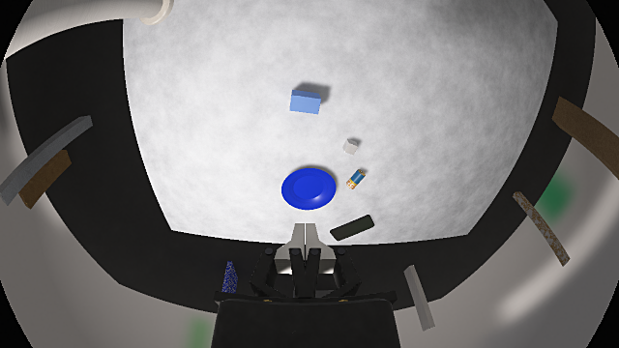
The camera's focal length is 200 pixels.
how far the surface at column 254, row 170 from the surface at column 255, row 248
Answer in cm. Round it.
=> 161
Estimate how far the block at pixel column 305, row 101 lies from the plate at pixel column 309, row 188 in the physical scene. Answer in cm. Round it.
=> 25
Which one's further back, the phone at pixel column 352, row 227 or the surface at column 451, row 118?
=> phone at pixel column 352, row 227
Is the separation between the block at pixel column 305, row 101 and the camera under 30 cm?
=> nope
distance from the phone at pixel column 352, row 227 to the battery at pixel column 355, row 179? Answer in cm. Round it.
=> 22
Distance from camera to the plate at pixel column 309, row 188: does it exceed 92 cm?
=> nope
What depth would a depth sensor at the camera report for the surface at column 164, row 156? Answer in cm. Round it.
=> 46
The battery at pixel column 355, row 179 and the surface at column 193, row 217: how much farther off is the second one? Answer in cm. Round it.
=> 9
